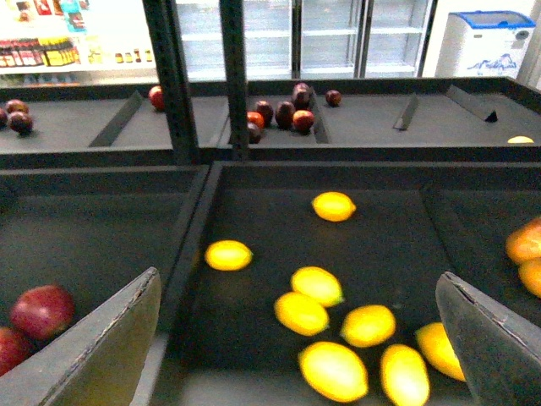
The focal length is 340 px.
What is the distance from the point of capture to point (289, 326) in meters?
0.520

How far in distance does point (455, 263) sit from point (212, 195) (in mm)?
521

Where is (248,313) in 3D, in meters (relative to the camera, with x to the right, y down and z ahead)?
(-0.038, 0.180, 0.569)

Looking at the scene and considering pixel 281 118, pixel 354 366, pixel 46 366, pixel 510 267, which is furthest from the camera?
pixel 281 118

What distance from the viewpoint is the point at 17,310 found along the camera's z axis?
0.506m

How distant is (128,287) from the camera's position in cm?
8.7

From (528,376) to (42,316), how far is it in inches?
23.92

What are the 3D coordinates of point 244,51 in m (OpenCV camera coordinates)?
(-0.057, -0.343, 0.736)

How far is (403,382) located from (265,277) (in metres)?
0.295

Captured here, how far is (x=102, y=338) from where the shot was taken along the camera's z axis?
0.231 ft

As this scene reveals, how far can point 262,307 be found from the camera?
1.903 feet

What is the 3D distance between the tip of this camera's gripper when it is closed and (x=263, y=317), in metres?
0.489

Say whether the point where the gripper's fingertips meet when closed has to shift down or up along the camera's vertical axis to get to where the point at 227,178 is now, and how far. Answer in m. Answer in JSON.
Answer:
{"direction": "up", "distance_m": 0.098}

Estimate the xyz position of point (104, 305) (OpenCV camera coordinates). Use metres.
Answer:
(-0.039, 0.023, 0.079)

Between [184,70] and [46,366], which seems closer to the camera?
[46,366]

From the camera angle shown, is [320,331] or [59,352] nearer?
[59,352]

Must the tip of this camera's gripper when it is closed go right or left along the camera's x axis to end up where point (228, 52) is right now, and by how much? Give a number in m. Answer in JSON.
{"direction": "left", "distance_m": 0.100}

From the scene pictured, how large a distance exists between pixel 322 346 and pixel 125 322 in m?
0.426

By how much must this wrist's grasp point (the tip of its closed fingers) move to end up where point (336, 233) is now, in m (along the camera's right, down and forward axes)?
(0.136, 0.035, 0.645)

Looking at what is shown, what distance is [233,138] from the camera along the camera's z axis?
0.838 meters

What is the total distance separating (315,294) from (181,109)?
1.761ft

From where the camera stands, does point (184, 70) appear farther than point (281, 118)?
No

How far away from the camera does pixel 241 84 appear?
0.772 m

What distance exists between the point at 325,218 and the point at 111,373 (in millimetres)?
718

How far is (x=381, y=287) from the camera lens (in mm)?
609

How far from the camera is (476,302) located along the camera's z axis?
0.083 meters

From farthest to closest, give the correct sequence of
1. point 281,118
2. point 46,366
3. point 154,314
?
1. point 281,118
2. point 154,314
3. point 46,366
